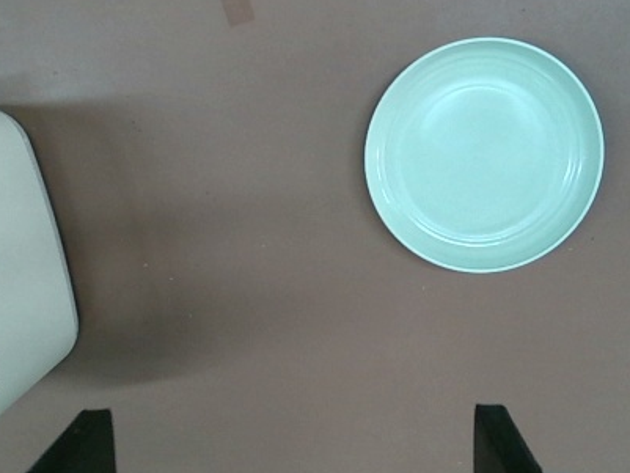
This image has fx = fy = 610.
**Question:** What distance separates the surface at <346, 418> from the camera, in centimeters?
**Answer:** 60.5 centimeters

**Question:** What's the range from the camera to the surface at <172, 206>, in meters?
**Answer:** 0.566 meters

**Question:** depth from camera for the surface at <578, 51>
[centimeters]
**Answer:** 49.7 centimeters

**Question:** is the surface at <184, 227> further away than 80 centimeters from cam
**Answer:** no

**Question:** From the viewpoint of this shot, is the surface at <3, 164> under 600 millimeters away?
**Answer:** yes

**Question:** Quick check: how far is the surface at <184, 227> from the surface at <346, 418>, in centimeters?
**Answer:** 24.2 centimeters

